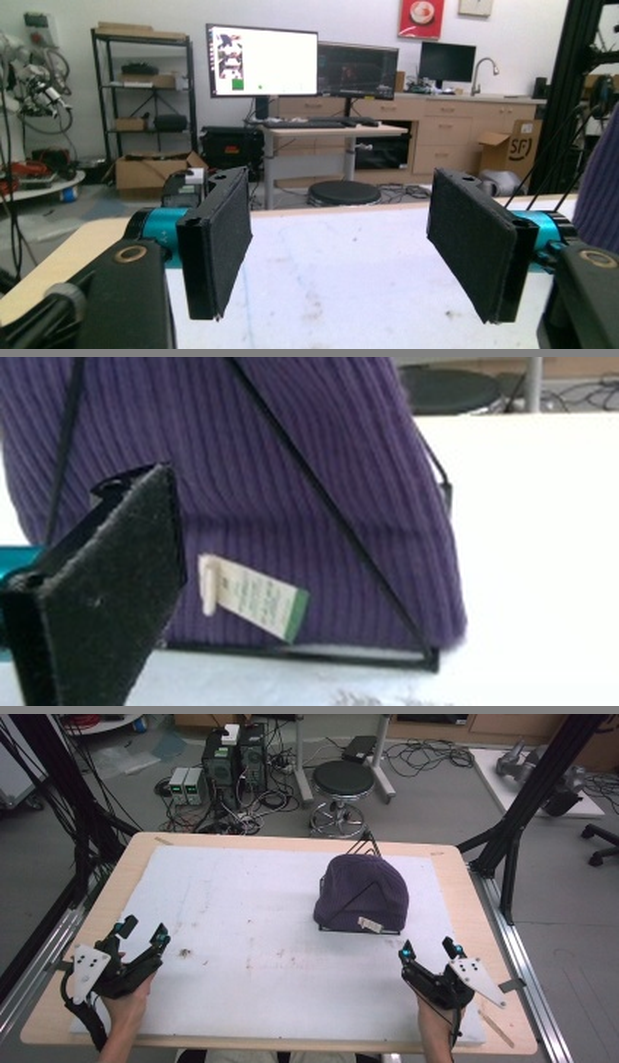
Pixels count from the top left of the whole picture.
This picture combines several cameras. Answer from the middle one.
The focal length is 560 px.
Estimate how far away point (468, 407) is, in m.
1.146
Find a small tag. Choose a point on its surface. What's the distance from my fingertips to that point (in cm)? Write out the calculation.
Where the fingertips would meet: at (392, 512), depth: about 11.2 cm
Small tag: at (250, 597), depth: about 22.9 cm
Ahead = object depth - fingertip depth = 22.9 - 11.2 = 11.7 cm
Right of the fingertips: about -4.9 cm
Down from the fingertips: about 4.3 cm
Total distance = sqrt(ahead^2 + right^2 + down^2) = sqrt(11.7^2 + (-4.9)^2 + 4.3^2) = 13.4 cm
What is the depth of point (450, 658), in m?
0.231
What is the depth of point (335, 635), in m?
0.239
